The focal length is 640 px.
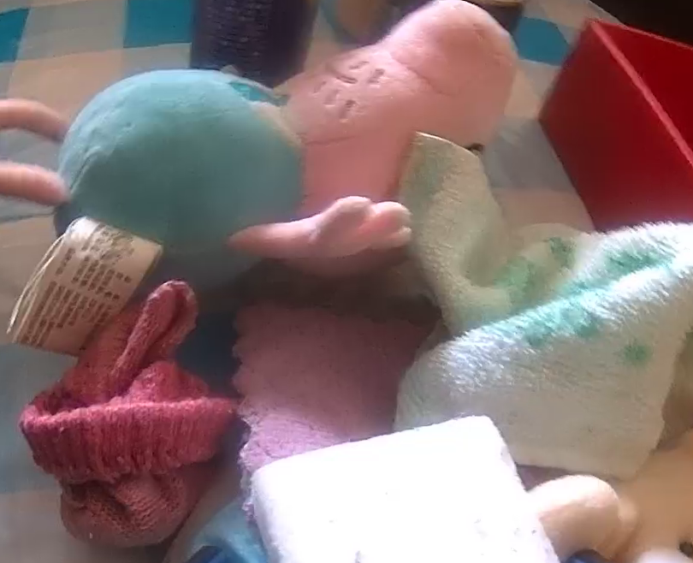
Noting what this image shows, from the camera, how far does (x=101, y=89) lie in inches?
10.89

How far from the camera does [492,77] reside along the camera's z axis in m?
0.195

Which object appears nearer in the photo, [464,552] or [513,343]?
[464,552]

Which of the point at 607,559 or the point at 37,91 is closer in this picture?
the point at 607,559

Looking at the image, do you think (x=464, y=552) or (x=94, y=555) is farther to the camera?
(x=94, y=555)

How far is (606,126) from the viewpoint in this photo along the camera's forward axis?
0.885 feet

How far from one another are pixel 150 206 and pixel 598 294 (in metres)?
0.119

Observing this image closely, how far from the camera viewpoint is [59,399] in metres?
0.154

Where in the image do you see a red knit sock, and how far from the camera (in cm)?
(126, 435), 14.3 cm

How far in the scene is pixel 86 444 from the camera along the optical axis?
0.141m

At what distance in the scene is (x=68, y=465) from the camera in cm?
14.2

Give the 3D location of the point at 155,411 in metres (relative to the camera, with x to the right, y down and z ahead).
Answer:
(-0.046, 0.029, 0.145)

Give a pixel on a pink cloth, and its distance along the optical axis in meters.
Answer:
(322, 372), 0.189 meters

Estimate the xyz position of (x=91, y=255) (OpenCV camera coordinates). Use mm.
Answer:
(-66, -9, 159)

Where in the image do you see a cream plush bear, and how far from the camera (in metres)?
(681,510), 0.145 metres

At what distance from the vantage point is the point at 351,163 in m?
0.187

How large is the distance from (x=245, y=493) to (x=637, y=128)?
0.216 metres

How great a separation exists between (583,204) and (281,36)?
15.9cm

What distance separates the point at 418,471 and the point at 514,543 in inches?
0.97

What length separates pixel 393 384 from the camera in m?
0.194
